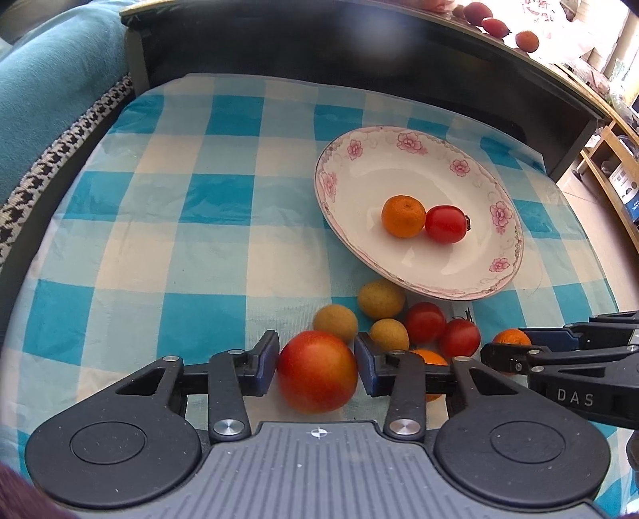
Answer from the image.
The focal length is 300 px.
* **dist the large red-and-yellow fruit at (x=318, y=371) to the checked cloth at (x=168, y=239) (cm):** 14.9
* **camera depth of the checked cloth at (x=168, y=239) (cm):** 19.9
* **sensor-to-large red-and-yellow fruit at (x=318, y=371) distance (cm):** 12.3
